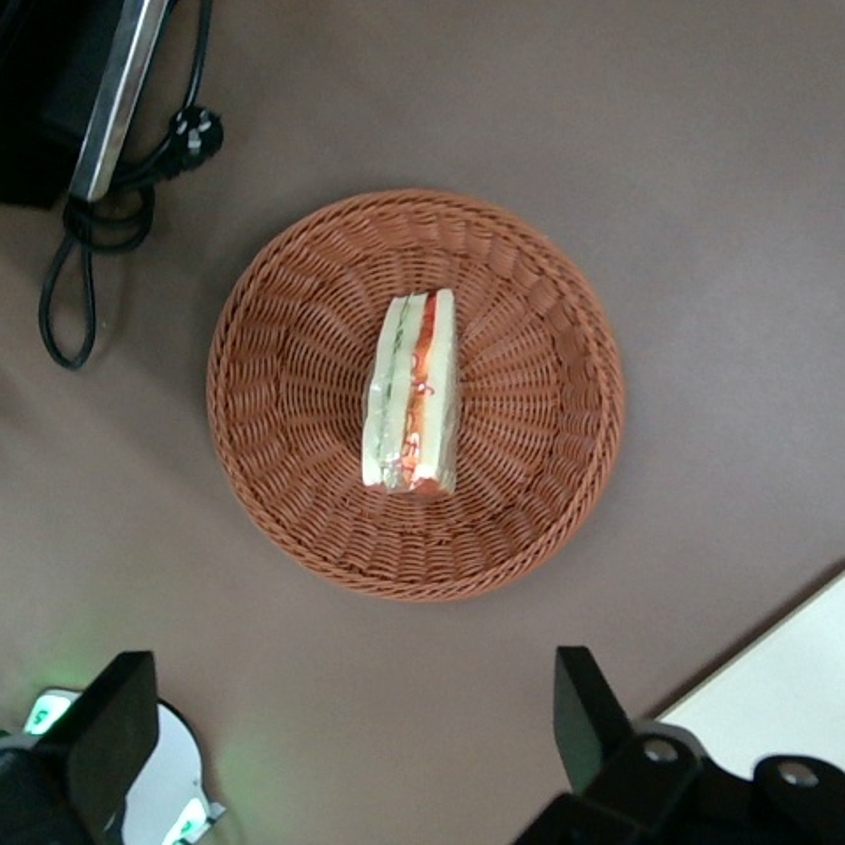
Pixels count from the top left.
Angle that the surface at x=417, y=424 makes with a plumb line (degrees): 46
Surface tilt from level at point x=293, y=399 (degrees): 2
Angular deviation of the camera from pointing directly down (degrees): 15
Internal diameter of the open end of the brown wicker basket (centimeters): 27.2
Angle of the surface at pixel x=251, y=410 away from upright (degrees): 32
